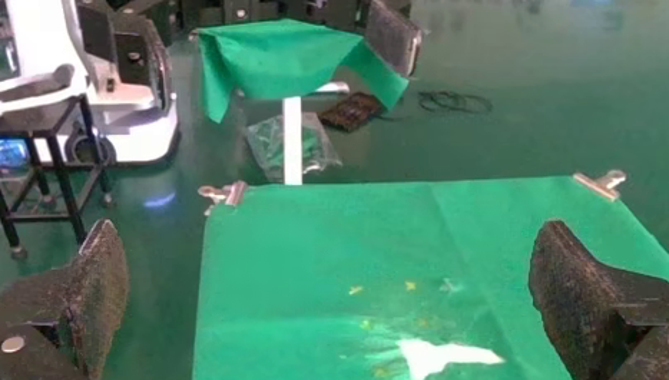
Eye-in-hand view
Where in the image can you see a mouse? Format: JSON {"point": null}
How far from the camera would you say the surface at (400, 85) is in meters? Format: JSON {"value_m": 1.85}
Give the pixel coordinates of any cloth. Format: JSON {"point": [345, 321]}
